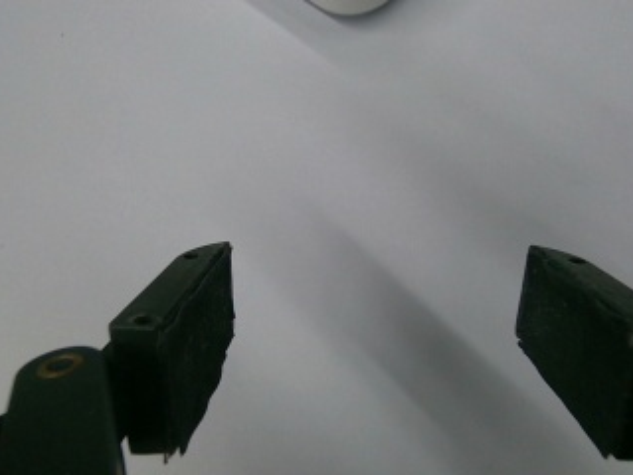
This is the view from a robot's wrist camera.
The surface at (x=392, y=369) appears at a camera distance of 14.3 centimetres.
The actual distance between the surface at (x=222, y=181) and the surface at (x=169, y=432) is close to 12.0 centimetres.
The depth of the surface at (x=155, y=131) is 18.8 centimetres.
